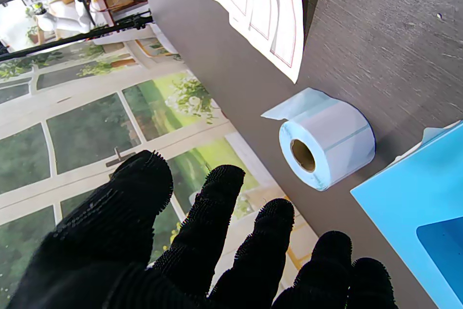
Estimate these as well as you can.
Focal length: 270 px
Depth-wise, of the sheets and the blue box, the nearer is the blue box.
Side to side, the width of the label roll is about 99 millimeters.
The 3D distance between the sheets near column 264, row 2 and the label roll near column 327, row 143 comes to 194 millimeters.
